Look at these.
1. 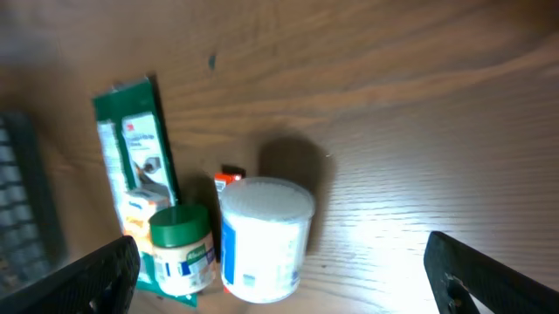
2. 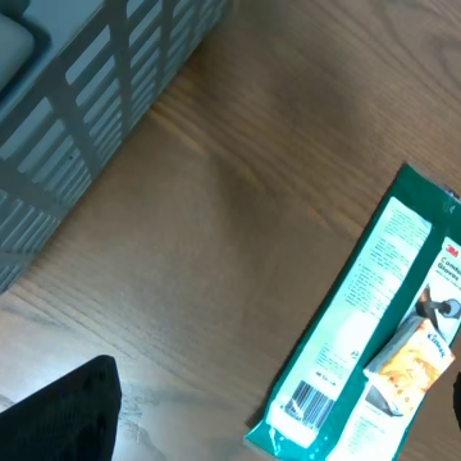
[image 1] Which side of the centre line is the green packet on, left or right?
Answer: left
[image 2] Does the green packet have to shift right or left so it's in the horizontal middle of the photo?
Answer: left
